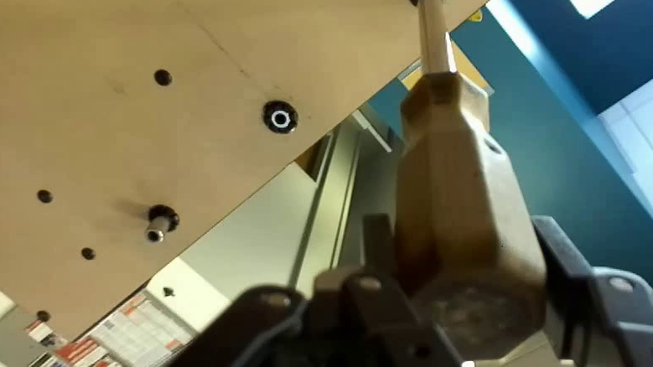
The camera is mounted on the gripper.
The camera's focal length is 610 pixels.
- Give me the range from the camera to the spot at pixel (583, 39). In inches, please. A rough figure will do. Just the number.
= 158
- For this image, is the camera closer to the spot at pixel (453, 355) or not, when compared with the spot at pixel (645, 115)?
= Yes
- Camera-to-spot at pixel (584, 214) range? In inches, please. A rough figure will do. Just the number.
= 100
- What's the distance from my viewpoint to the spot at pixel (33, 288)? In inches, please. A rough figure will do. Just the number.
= 25
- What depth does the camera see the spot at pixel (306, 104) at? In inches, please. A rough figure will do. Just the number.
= 19
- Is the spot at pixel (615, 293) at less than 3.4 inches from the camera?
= No
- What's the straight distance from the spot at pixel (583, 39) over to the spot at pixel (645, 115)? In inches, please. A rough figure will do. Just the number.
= 25
